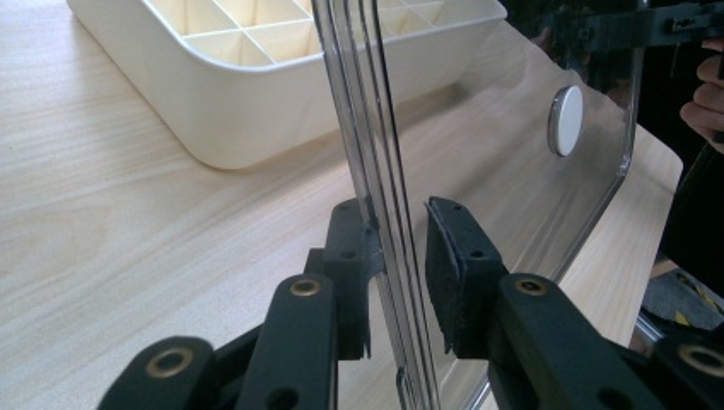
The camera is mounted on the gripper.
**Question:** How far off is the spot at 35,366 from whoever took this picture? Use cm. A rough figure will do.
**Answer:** 14 centimetres from the camera.

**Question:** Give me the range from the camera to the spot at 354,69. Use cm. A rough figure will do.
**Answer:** Roughly 7 centimetres from the viewpoint.

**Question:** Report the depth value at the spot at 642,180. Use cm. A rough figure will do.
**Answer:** Looks like 40 centimetres.

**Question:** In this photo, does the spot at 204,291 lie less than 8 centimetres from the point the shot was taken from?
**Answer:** Nope.

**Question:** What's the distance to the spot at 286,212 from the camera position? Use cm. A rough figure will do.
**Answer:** I'd estimate 22 centimetres.

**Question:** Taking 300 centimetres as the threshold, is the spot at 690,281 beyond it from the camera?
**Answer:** Nope.

